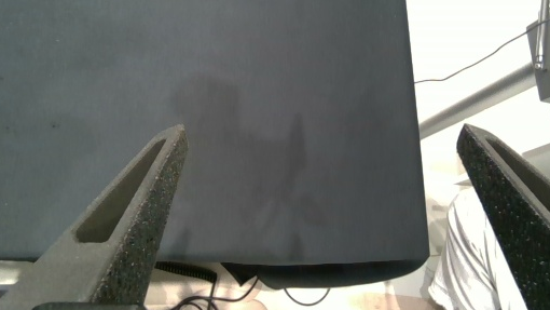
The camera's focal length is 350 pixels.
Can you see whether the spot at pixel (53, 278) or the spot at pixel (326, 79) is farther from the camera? spot at pixel (326, 79)
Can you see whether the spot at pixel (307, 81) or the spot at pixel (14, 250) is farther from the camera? spot at pixel (307, 81)
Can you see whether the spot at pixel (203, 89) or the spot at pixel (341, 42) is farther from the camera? spot at pixel (341, 42)
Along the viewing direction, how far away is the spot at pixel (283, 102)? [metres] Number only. 0.365
